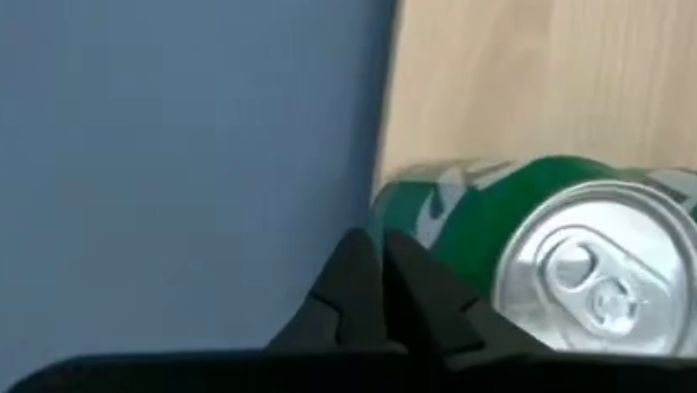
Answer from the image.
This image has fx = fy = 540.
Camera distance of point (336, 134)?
Looking through the camera, point (336, 134) is about 27.7cm away.
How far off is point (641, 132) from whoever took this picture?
The photo places point (641, 132) at a depth of 26.3cm.
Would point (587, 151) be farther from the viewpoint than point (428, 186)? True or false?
true
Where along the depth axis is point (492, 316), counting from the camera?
Looking through the camera, point (492, 316) is about 7.1cm away.
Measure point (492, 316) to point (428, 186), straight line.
Point (428, 186) lies at a distance from point (492, 316) of about 11.8cm.
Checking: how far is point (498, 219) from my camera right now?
Relative to the camera, point (498, 219) sits at a depth of 13.5cm.
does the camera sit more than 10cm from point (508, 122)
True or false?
true
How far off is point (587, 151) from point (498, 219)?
Point (498, 219) and point (587, 151) sit about 14.8cm from each other.
